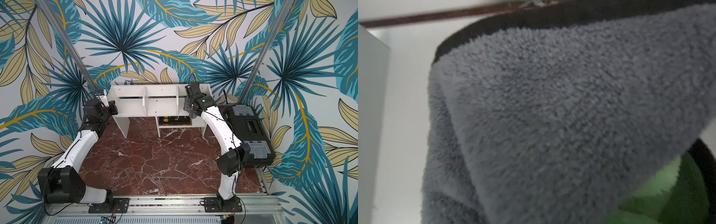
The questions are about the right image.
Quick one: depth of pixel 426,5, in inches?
It's roughly 4.7 inches from the lens.

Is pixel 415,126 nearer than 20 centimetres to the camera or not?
yes

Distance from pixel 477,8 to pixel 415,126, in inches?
Straight line: 2.7 inches.

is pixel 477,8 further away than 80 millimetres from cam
yes

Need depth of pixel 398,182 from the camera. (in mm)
The depth is 145 millimetres.

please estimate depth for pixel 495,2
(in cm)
Around 12.2 centimetres.

